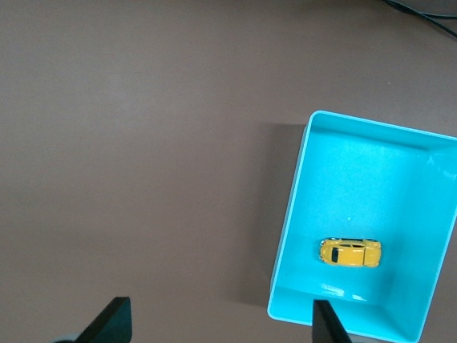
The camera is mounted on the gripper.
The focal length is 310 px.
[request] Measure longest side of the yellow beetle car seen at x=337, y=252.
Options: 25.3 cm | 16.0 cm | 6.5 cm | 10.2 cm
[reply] 10.2 cm
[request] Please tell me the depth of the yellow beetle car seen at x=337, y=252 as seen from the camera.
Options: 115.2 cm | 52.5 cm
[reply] 52.5 cm
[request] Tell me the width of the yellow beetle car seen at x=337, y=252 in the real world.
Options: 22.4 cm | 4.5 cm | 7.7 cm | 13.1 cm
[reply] 4.5 cm
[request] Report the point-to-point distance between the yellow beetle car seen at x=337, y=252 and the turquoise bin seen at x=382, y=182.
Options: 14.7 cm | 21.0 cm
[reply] 14.7 cm
